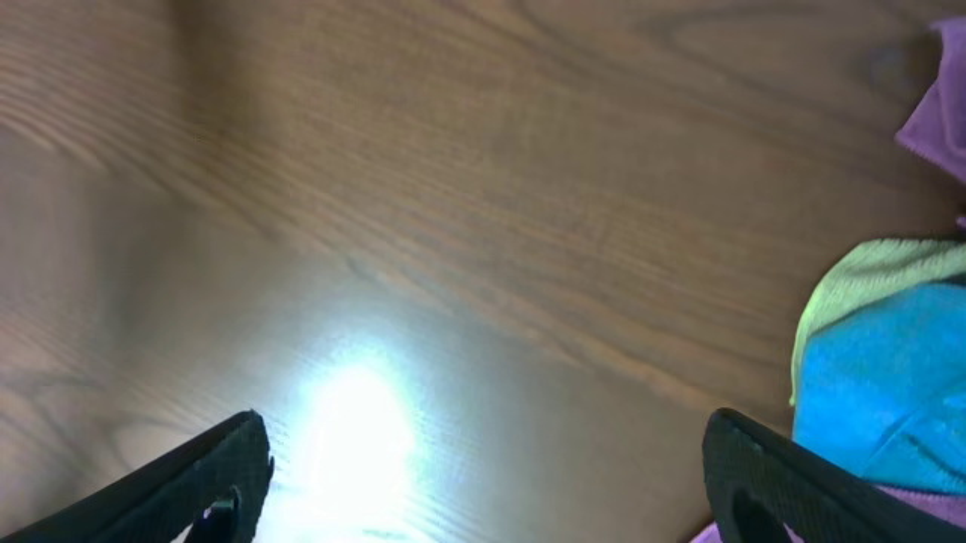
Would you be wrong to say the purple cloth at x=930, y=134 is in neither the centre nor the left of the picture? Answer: no
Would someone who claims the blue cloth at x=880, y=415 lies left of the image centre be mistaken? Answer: yes
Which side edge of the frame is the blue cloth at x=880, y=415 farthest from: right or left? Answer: left
